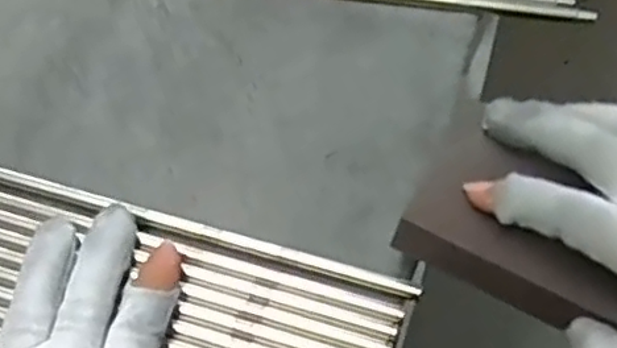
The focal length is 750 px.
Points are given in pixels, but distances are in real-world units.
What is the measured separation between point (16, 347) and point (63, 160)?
96 mm

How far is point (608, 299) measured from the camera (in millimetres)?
268

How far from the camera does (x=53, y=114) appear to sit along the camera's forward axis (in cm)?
35.9

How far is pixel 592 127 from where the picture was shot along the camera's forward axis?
0.28m

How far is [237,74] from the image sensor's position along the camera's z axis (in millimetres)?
367

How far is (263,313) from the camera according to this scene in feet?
1.00

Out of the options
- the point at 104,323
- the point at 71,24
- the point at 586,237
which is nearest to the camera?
the point at 586,237

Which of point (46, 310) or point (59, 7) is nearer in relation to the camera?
point (46, 310)

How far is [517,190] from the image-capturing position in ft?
0.90

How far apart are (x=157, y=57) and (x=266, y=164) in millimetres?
85

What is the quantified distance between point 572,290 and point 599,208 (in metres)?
0.03

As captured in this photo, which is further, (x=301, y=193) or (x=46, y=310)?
(x=301, y=193)

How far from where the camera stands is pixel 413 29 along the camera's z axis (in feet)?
1.24

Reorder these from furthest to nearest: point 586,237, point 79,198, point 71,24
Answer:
1. point 71,24
2. point 79,198
3. point 586,237

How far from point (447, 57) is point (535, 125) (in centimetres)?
9.5

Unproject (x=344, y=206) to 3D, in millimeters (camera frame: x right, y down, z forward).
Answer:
(16, 14, 337)

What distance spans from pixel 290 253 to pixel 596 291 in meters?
0.12

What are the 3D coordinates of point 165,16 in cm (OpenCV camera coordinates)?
(-7.5, -8.2, 38.8)

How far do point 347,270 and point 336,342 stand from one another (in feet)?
0.10

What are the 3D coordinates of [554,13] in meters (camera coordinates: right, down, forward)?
(0.126, -0.082, 0.384)

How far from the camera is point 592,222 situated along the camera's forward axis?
0.26 m

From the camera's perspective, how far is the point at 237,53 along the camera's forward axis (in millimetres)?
374

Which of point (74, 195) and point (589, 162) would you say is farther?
point (74, 195)
